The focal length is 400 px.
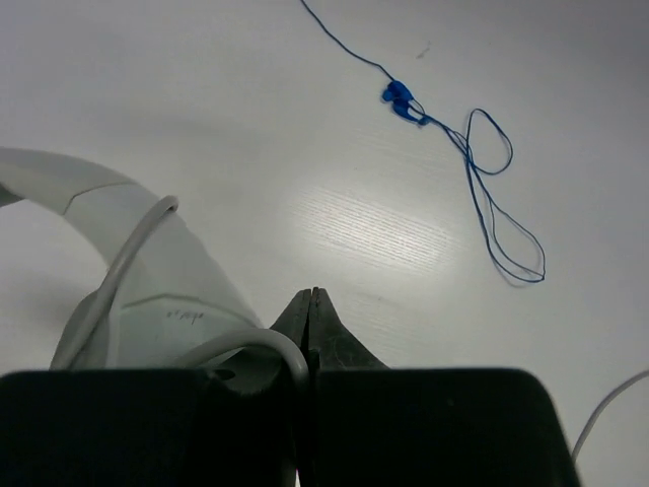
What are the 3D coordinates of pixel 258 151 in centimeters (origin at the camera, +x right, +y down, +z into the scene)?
(-6.7, -9.2, 39.0)

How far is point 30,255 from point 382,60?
1.271 ft

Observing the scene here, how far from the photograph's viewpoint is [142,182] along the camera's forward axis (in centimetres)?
37.0

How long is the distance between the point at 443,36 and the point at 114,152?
1.198ft

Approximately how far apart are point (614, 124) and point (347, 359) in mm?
521

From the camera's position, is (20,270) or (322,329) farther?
(20,270)

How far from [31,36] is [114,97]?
9.5cm

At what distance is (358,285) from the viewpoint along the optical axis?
385mm

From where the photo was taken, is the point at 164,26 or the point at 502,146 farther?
the point at 502,146

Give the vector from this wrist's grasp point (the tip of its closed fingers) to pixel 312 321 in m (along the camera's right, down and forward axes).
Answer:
(0.001, 0.001, -0.039)

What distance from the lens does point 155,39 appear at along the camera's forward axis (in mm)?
392

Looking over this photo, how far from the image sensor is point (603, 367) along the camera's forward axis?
1.339 ft

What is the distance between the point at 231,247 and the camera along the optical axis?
373 millimetres

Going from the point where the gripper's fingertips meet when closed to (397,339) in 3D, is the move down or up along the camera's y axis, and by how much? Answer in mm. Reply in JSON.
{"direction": "down", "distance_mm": 69}

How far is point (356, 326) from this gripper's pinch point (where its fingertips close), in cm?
23.9

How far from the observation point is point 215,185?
37.9 cm

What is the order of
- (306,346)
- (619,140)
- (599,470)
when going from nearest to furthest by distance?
(306,346), (599,470), (619,140)

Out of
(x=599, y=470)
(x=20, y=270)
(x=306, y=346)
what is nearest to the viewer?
(x=306, y=346)

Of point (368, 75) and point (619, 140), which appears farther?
point (619, 140)

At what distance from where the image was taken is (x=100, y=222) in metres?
0.128

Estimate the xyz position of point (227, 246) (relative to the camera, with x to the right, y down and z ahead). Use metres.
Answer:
(-0.092, -0.001, 0.373)

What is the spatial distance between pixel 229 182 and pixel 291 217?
2.67 inches

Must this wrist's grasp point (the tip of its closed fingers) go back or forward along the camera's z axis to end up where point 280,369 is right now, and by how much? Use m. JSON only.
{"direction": "back", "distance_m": 0.073}

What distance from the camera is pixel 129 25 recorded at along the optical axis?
0.390 meters

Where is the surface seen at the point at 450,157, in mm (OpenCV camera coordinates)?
(130, -93, 419)

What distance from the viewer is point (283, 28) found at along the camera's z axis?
1.357ft

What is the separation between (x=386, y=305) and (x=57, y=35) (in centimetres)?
40.8
